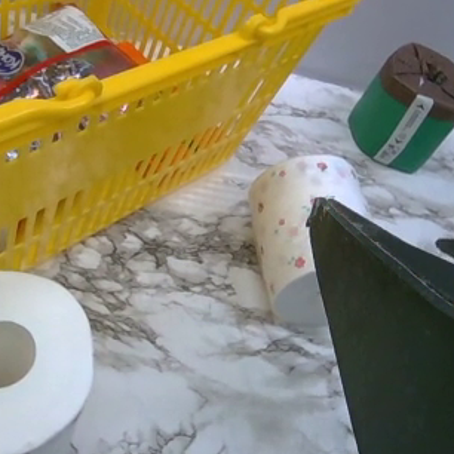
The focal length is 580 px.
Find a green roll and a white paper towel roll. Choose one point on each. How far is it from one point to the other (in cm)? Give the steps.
Green roll: pixel (420, 94), depth ~ 63.4 cm
White paper towel roll: pixel (21, 383), depth ~ 31.5 cm
Difference across the image ~ 39.9 cm
Depth difference = 63.4 - 31.5 = 31.9 cm
Straight-line distance = sqrt(difference across the image**2 + depth difference**2) = sqrt(39.9**2 + 31.9**2) = 51.1 cm
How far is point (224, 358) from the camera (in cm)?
48.4
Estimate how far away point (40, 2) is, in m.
0.65
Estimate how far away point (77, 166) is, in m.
0.39
